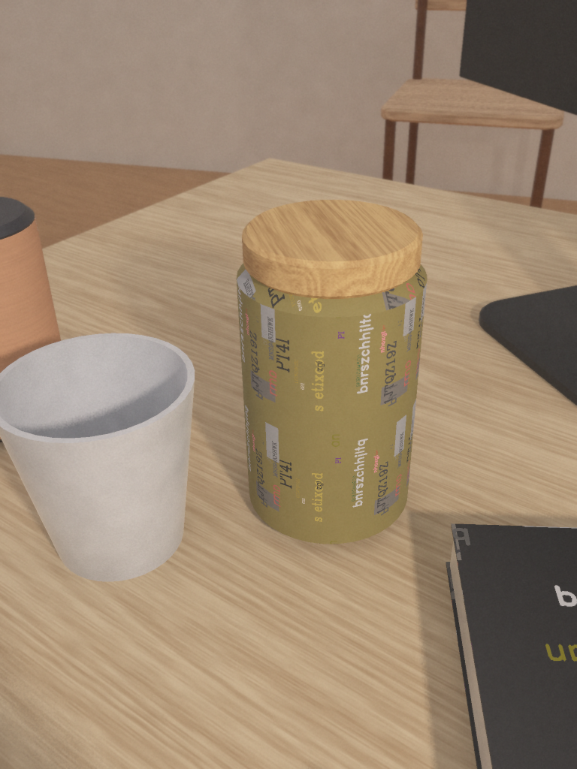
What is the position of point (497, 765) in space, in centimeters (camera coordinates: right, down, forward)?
(6.5, 11.8, 23.1)

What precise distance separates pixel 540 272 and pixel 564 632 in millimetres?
385

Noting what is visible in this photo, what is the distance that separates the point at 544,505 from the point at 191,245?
0.41 m

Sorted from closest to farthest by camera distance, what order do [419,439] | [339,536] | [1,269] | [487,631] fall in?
[487,631]
[339,536]
[1,269]
[419,439]

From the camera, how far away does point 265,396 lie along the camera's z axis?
12.15 inches

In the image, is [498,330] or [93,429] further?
[498,330]

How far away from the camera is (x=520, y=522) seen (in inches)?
14.03

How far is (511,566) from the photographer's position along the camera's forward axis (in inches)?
11.83

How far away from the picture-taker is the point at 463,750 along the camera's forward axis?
0.26m

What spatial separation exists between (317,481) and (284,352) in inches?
2.46

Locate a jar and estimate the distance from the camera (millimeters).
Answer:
(330, 365), 287 millimeters

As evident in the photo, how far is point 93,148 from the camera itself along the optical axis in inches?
122.02

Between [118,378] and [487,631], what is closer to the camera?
[487,631]

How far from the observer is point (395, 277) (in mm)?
279

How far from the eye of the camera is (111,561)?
32.0 cm

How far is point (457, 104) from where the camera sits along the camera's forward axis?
1.87 m

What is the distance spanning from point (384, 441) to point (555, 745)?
128 millimetres

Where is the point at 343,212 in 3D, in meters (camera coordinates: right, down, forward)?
(0.023, -0.072, 0.313)
